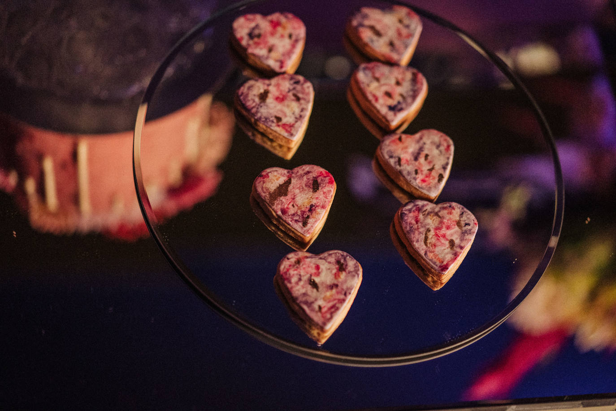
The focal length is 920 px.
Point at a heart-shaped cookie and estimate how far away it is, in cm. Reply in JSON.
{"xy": [318, 290], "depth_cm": 50.0}
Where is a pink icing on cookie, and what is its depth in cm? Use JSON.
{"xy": [297, 194], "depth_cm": 52.6}
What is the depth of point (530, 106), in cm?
60.0
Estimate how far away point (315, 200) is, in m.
0.526
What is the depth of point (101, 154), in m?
0.546
